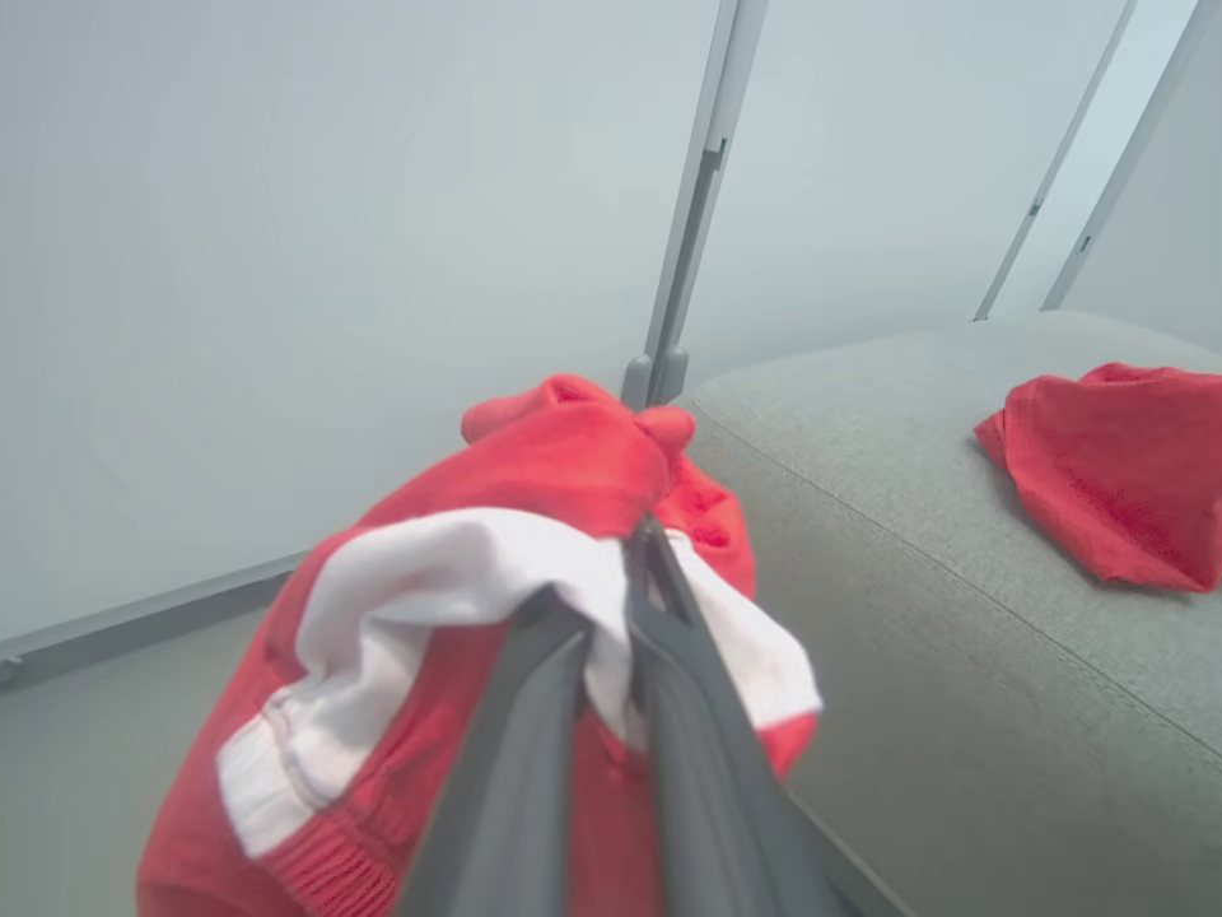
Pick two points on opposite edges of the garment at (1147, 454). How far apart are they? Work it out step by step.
Real size ≈ 12.2 cm
Endpoints: (1142, 585), (1151, 370)
Size in pixels = √((1151 - 1142)² + (585 - 370)²) = 215 px
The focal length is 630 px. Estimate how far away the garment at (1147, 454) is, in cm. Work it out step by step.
Depth = focal length · real size / size in pixels = 630 · 12.2 / 215 = 35.7 cm
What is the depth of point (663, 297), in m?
0.801
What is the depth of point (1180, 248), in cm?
104.6
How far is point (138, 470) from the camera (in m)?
0.490
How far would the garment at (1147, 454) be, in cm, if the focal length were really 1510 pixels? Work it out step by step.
Depth = focal length · real size / size in pixels = 1510 · 12.2 / 215 = 85.7 cm
